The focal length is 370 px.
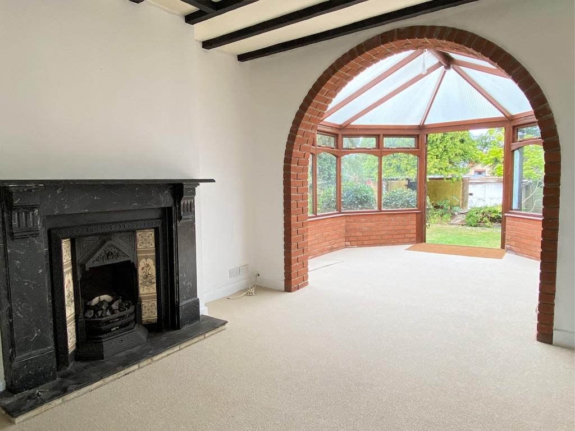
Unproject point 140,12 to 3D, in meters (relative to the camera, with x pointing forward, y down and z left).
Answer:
(2.90, -1.59, 1.15)

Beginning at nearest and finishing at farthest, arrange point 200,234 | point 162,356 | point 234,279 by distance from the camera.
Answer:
point 162,356 → point 200,234 → point 234,279

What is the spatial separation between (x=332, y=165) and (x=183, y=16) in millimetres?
4269

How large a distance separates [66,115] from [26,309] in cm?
127

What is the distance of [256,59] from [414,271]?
3.50m

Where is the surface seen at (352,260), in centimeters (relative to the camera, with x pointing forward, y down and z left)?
(605, 73, -107)

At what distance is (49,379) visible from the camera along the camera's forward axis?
2.30 m

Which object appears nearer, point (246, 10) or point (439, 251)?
point (246, 10)

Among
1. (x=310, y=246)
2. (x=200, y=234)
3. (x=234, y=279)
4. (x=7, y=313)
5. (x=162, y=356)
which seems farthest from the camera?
(x=310, y=246)

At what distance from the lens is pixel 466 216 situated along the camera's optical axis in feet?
30.7

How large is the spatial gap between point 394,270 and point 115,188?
3.94 meters

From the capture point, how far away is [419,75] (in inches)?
235

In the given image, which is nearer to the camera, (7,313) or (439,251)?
(7,313)

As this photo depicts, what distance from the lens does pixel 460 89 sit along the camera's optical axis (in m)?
6.37

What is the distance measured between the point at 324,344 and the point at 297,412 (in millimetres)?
885

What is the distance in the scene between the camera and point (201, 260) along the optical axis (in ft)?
11.6

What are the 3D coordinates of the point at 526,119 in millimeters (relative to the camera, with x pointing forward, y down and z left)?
(6285, -1622, -4057)

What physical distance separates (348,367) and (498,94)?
553 centimetres

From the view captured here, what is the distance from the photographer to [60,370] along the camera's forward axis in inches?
95.3

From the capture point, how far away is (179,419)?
2.03m

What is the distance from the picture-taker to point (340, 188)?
23.6 ft

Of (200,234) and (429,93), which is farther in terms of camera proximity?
(429,93)

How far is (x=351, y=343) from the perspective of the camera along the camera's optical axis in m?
2.93
